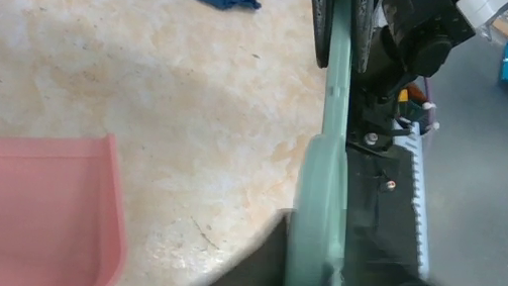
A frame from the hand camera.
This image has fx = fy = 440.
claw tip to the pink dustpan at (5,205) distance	22.5 cm
